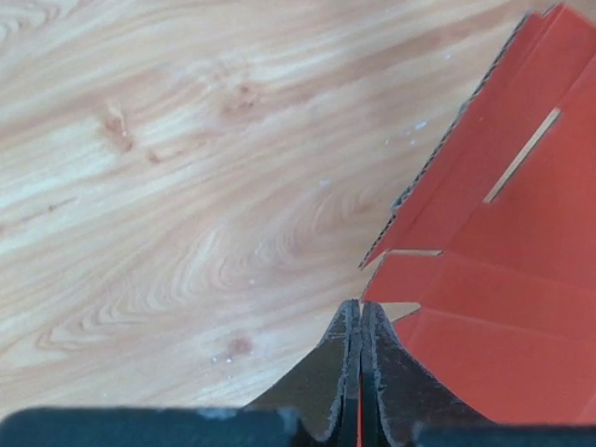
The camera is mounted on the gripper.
Depth comparison between point [88, 162] and point [401, 270]: which is farther? point [88, 162]
How far is point [30, 424] away from point [407, 101] in cm? around 36.0 cm
Would you say point [407, 101] sits under 25 cm away from the camera? no
